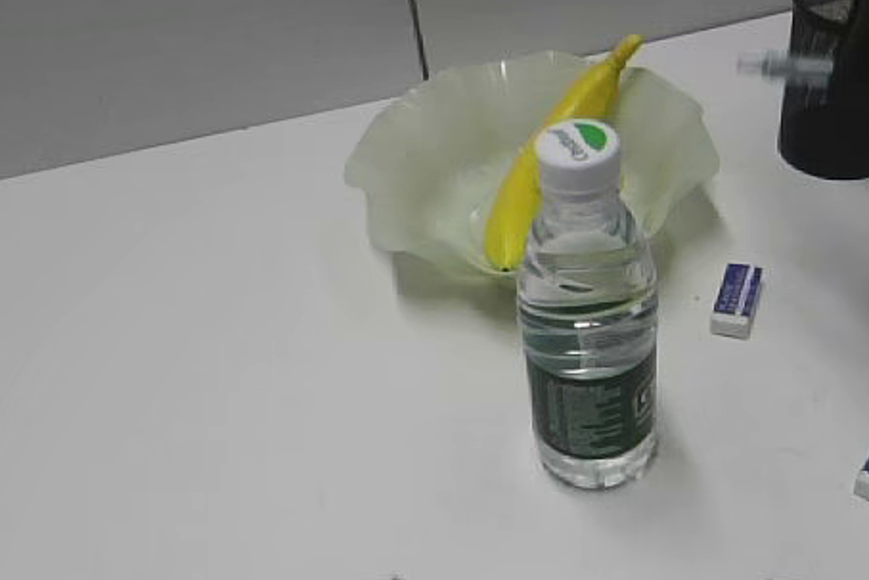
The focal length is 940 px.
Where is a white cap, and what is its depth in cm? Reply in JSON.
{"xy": [579, 150], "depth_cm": 33.2}
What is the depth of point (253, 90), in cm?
66.7
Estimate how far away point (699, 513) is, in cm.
43.1
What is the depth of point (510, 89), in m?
0.612
